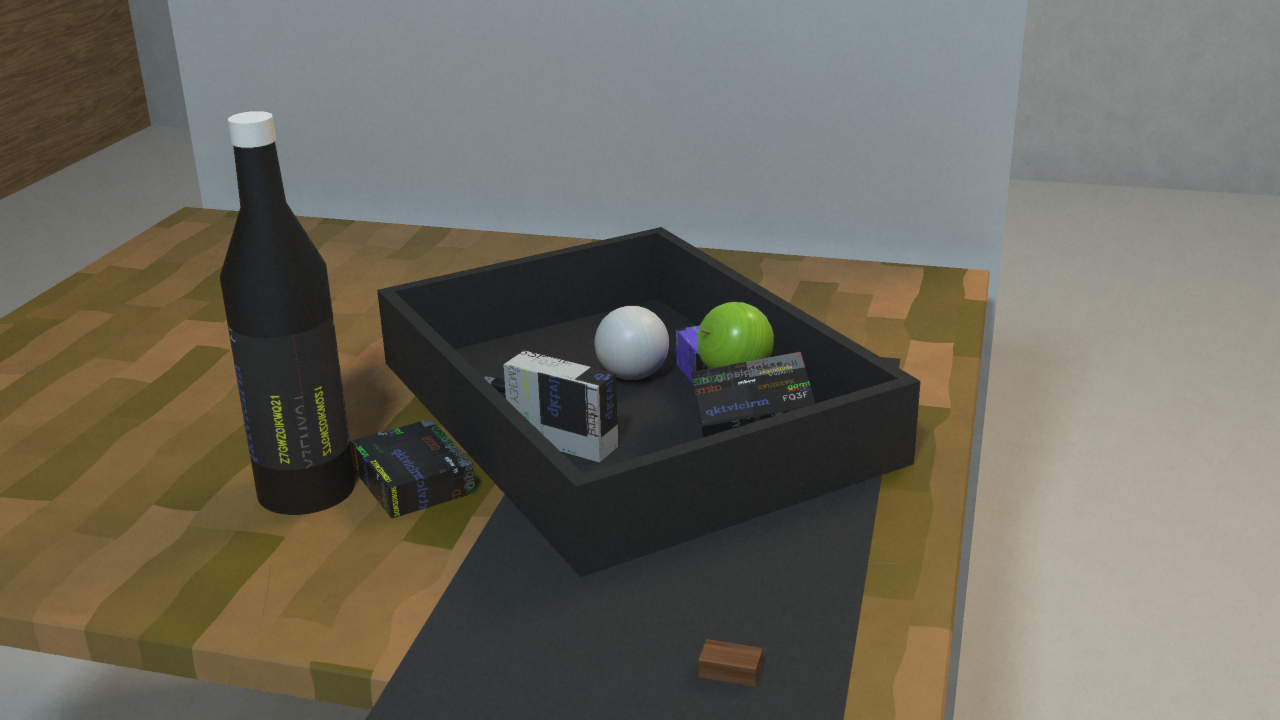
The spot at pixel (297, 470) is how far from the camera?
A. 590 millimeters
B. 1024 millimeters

B

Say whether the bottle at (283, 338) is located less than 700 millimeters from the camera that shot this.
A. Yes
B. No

B

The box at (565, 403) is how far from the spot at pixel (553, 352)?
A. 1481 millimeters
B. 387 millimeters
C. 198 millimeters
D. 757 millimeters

C

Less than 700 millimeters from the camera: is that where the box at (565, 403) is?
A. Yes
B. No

B

